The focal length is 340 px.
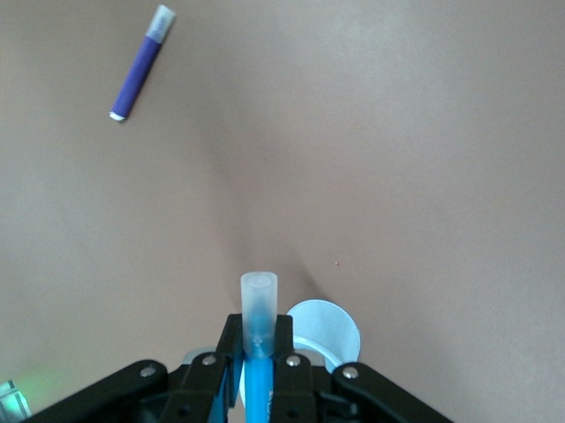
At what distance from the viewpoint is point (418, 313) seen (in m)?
0.317

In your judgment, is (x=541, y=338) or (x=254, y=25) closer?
(x=541, y=338)

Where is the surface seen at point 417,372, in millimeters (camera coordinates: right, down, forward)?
(126, 151, 321)

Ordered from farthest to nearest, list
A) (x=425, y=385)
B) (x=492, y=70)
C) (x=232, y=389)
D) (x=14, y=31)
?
(x=14, y=31)
(x=425, y=385)
(x=492, y=70)
(x=232, y=389)

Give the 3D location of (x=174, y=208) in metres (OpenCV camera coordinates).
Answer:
(-0.124, -0.005, 0.383)

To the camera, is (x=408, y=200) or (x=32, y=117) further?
(x=32, y=117)

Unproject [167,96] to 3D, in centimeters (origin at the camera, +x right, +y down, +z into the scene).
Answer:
(-12.9, -12.8, 37.4)

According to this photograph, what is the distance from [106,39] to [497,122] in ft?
1.377

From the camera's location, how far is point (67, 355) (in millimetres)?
446

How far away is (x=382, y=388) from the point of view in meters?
0.102

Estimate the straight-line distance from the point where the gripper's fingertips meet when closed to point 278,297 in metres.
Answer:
0.194

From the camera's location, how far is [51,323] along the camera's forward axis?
0.450m

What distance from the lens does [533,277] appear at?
28.8 centimetres

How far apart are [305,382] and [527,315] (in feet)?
0.908

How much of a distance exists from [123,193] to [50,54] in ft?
0.653

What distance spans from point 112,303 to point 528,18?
1.678 feet

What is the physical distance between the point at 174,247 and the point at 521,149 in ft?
1.153

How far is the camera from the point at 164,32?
0.367 metres

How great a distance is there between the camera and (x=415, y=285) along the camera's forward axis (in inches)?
12.44

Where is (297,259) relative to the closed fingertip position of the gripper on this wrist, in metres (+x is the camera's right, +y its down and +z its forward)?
(0.024, -0.013, 0.182)

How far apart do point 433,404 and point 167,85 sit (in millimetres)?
423

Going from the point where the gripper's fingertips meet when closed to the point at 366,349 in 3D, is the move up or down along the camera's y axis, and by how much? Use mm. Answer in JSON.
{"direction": "down", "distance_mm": 74}

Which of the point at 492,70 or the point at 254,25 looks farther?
the point at 254,25

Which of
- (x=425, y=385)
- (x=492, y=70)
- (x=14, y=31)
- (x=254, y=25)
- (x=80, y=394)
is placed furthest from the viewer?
(x=14, y=31)

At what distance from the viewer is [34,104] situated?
0.430 meters

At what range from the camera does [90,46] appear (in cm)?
39.9

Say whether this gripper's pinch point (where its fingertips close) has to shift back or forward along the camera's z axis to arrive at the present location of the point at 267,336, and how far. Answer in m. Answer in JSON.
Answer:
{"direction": "back", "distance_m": 0.022}
